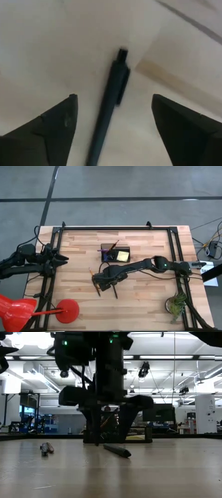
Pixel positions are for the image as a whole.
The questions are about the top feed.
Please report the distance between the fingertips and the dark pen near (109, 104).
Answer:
1.3 centimeters, roughly.
